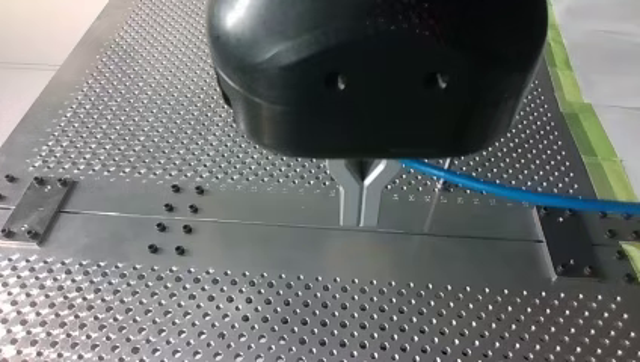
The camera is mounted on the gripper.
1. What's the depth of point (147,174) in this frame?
It's about 0.594m away.
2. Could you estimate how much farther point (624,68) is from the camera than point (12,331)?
Approximately 0.322m.
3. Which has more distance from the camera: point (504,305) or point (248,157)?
Farther: point (248,157)
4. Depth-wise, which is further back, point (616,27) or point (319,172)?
Farther: point (616,27)
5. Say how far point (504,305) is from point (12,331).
Best guess: 0.500m.
